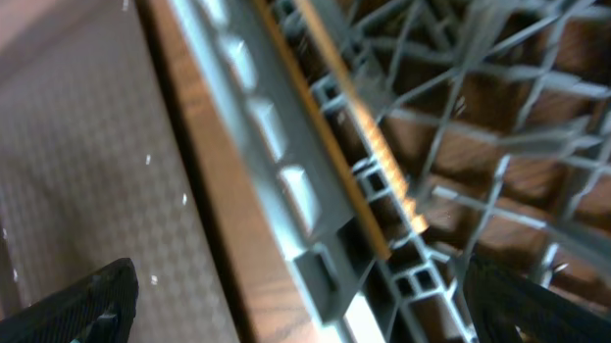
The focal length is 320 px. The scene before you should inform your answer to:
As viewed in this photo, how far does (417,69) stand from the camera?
20.3 cm

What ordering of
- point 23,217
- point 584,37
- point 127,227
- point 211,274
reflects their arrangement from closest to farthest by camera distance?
point 584,37
point 211,274
point 127,227
point 23,217

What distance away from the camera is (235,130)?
0.14 m

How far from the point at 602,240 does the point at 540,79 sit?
0.08 m

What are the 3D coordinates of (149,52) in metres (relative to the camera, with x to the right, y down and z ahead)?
(-0.139, -0.107, 0.281)

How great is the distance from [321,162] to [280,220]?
0.07m

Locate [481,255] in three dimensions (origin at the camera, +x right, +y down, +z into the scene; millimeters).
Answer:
(110, 53, 200)

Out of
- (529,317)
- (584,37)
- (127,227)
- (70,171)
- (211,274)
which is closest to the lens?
(529,317)

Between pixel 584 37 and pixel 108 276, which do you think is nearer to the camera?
pixel 108 276

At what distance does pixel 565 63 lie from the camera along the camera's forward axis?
0.18 m

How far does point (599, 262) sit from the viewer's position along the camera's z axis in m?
0.13

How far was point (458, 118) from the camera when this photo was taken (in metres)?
0.20

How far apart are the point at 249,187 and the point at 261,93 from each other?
104mm

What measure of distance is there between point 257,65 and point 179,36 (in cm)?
13.5

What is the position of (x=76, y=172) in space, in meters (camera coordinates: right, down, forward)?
(-0.232, 0.001, 0.319)

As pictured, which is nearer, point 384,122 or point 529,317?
point 529,317

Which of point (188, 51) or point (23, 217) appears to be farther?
point (23, 217)

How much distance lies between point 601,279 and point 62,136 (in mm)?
454

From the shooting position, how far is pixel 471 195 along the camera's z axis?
0.20 m

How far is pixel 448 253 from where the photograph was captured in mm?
194

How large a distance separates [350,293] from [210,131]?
6.97 inches

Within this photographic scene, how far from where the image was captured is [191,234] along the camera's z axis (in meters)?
0.27

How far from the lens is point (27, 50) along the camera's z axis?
13.09 inches
